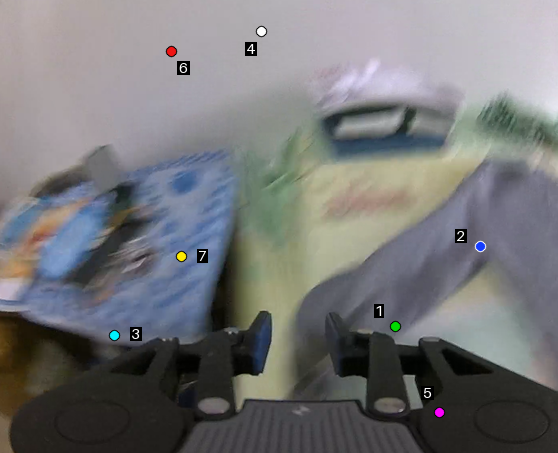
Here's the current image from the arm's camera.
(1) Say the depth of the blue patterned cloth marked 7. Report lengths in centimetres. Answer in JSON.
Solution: {"answer_cm": 39.1}
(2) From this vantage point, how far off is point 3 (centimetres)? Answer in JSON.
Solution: {"answer_cm": 33.3}
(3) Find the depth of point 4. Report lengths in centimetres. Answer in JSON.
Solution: {"answer_cm": 55.4}
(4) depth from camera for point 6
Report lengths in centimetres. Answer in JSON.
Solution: {"answer_cm": 56.8}
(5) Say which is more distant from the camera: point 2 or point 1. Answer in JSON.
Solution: {"answer": "point 2"}
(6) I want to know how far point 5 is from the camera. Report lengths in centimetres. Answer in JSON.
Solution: {"answer_cm": 4.9}
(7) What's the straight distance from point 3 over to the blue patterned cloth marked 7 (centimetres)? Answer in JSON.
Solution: {"answer_cm": 14.4}
